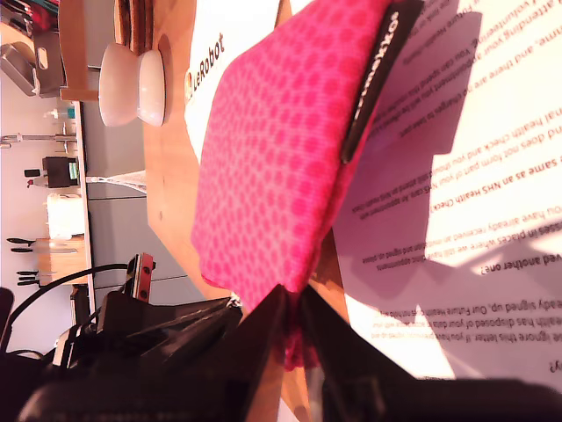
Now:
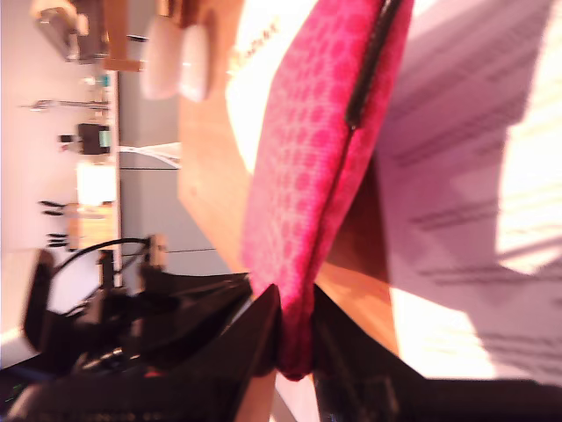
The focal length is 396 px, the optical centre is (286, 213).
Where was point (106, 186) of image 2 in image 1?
[76, 219]
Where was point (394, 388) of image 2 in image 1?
on the gripper
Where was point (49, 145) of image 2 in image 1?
[15, 181]
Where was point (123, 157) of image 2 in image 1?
[91, 188]
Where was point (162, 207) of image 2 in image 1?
[136, 235]
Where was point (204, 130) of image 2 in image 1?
[166, 153]
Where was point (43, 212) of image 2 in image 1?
[12, 249]
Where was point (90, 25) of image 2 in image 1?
[49, 58]
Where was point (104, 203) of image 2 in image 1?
[74, 236]
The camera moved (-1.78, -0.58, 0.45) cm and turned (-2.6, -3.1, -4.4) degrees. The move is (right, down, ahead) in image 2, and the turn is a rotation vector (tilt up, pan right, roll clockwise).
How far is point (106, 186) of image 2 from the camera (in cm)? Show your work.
Match in image 1: (76, 219)
Lens distortion: small
Without the rotation = (76, 219) rotated by (2.6, 3.1, 4.4) degrees = (103, 186)
Shift in x = 103 - 106 = -3 px, too small to triangulate
Depth ≈ 267.1 cm
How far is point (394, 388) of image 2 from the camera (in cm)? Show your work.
Match in image 1: it moves with the camera, so can't triangulate
Depth ≈ 5.5 cm
